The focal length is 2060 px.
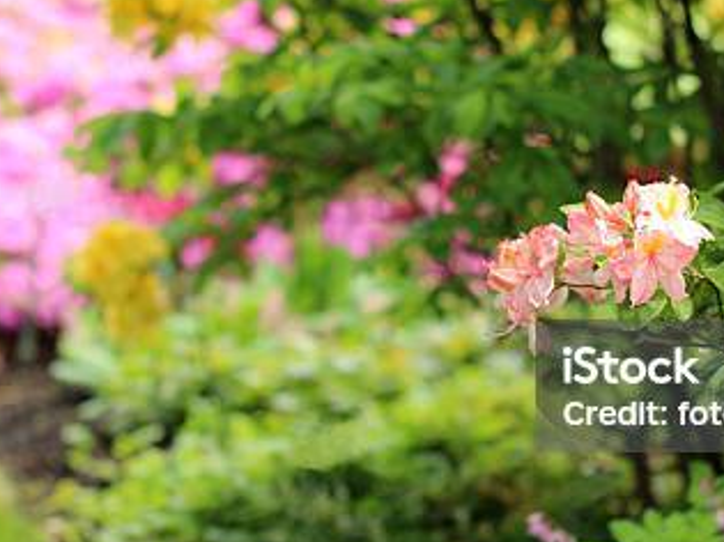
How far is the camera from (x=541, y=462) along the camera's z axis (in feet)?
14.2

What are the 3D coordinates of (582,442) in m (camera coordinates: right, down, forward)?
(0.40, 0.31, 3.72)

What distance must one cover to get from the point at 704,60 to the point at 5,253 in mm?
3403

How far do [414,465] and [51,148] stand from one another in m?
2.35

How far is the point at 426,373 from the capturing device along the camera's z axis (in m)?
5.23

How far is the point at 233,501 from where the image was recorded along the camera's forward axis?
178 inches

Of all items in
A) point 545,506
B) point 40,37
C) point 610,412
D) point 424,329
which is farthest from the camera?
point 40,37

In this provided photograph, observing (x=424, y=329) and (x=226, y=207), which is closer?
(x=226, y=207)

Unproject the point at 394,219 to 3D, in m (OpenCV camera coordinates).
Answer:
(0.07, -0.12, 4.60)

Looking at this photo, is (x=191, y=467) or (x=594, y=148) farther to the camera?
(x=191, y=467)

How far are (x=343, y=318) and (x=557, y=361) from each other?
8.34 feet

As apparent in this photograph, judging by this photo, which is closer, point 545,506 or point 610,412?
point 610,412

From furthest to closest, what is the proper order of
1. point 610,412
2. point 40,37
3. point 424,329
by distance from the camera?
point 40,37 > point 424,329 > point 610,412

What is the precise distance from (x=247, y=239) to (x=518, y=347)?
1204 mm

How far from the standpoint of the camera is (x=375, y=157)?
3.78 meters

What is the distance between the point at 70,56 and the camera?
6.46m

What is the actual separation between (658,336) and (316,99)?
1.14 metres

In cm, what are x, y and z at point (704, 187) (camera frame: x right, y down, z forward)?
(61, -15, 365)

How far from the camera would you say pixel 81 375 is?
223 inches

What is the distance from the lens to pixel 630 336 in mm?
2983

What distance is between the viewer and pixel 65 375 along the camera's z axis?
18.5 feet

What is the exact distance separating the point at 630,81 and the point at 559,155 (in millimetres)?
224

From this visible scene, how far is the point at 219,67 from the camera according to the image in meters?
5.89
